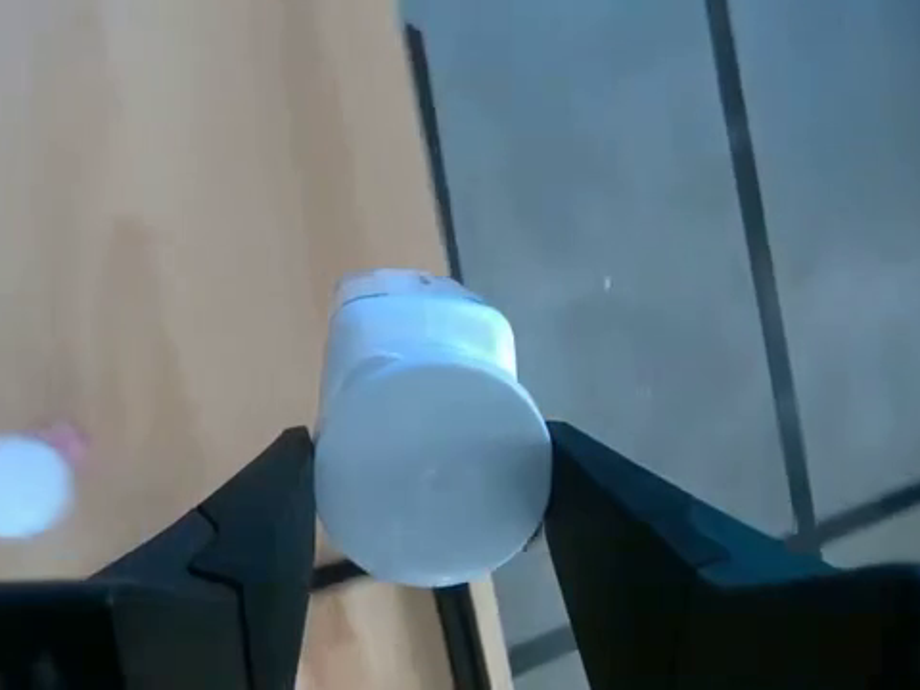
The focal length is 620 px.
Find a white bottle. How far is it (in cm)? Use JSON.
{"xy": [432, 439], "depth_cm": 9.4}
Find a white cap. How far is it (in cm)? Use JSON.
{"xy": [10, 491], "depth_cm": 16.4}
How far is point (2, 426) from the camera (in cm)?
21.7
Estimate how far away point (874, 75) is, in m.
1.751
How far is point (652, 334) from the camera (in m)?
1.539
